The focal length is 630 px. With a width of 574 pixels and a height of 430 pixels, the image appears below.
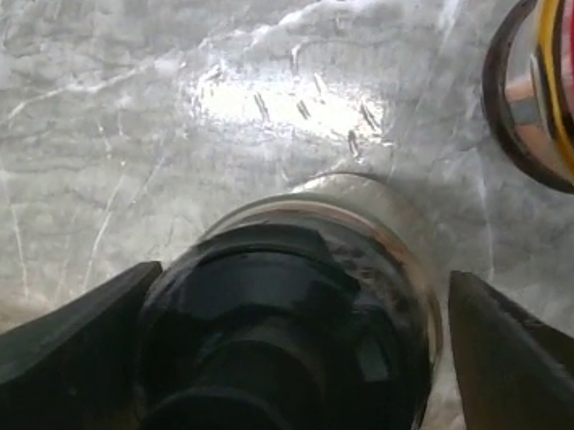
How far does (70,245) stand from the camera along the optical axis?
0.242 m

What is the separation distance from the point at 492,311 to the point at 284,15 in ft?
0.453

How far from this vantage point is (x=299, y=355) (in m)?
0.097

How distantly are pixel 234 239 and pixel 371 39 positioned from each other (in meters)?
0.116

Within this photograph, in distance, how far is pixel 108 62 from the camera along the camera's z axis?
22.8 cm

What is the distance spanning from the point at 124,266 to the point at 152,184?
0.108ft

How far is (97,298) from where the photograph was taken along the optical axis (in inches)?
4.77

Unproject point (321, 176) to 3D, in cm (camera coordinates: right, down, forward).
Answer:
(1.2, -1.3, 21.8)

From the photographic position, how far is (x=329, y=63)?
21.2cm

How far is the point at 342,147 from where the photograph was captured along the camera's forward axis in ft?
0.707

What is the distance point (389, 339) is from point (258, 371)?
29mm

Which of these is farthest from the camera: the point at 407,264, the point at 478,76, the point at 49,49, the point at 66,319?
the point at 49,49

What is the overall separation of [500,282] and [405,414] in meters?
0.114

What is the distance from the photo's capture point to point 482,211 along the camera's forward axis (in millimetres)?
209

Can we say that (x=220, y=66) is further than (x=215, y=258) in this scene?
Yes

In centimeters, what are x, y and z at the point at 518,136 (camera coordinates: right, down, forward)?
(6.2, -2.1, 16.6)

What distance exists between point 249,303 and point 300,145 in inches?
4.58

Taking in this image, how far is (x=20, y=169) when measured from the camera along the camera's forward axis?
241 millimetres

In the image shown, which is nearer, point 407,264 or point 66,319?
point 66,319

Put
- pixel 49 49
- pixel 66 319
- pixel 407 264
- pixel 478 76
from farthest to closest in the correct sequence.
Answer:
pixel 49 49, pixel 478 76, pixel 407 264, pixel 66 319

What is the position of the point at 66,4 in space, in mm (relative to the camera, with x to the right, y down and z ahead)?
(-78, -75, 228)

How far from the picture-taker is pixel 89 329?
0.109 m

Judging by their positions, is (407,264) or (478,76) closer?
(407,264)
